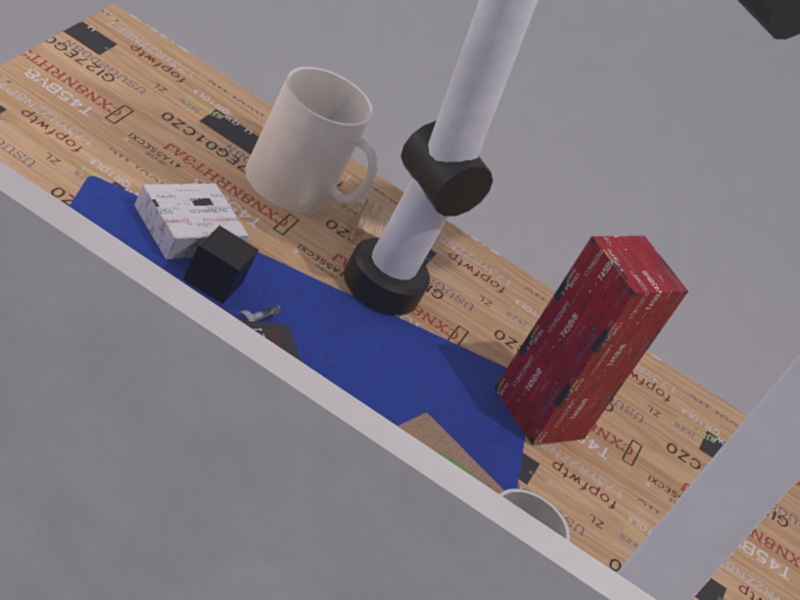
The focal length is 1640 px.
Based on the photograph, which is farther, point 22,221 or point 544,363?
point 544,363

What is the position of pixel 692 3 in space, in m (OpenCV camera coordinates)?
(0.847, -0.859, 4.739)

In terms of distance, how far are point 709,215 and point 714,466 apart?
2.81 meters

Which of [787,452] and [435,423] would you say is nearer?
[787,452]

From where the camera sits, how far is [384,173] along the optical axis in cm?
336.7

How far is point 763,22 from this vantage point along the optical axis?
1.36 metres

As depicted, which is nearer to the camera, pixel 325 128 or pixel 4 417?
pixel 4 417

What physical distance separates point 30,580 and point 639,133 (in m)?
3.18

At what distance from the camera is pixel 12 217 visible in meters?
0.84

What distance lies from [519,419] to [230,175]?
0.38 m

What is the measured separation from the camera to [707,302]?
11.574 ft

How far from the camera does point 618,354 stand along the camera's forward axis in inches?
58.09

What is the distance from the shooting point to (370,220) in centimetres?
165.0

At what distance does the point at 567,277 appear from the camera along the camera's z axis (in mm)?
1478

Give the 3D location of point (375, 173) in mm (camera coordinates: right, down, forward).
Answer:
(-24, -125, 1612)

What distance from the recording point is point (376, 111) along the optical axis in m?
3.54

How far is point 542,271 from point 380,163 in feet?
1.32

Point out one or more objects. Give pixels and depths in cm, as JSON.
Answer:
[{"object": "block", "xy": [370, 222], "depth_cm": 164.7}, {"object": "mug", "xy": [311, 142], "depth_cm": 159.1}]
